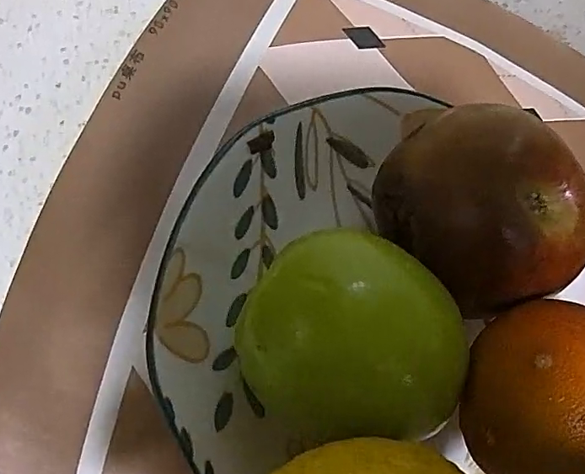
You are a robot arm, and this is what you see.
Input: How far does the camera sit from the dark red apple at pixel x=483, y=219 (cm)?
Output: Approx. 12.4 centimeters.
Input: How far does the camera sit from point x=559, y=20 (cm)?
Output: Approx. 22.4 centimeters.
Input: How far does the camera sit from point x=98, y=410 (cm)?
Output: Approx. 14.7 centimeters.
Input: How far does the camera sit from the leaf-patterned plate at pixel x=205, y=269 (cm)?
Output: Approx. 14.6 centimeters.
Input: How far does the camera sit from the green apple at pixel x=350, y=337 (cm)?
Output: Approx. 10.9 centimeters.
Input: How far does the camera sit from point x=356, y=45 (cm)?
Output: Approx. 20.9 centimeters.
